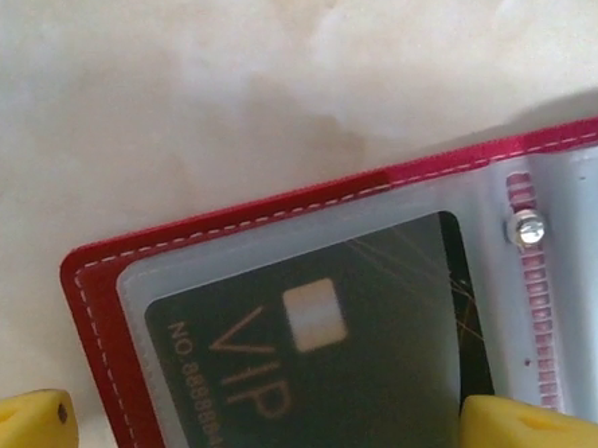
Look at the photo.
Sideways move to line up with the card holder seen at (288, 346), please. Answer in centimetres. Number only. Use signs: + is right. 0.3
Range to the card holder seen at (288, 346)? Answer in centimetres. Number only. 8.8
